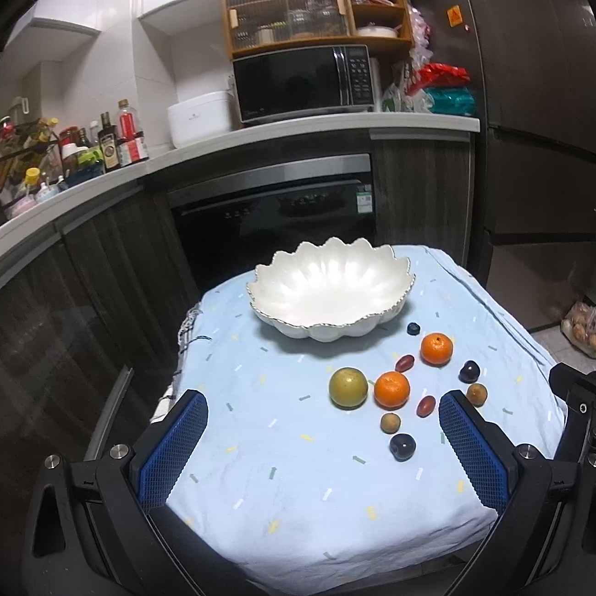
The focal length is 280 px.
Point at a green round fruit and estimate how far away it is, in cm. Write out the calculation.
Position in the image: (348, 388)
Opposite edges: (328, 388), (368, 388)
Apparent size = 368 - 328 = 40 px
Actual size ~ 4.7 cm
Distance from the camera = focal length * actual size / apparent size = 280 * 4.7 / 40 = 32.9 cm
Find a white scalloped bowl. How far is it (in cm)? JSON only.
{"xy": [331, 289], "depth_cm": 54.6}
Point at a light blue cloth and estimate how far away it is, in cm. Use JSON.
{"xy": [281, 459], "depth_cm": 28.4}
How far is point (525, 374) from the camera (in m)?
0.314
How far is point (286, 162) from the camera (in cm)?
66.6
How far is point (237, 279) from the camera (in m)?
0.638
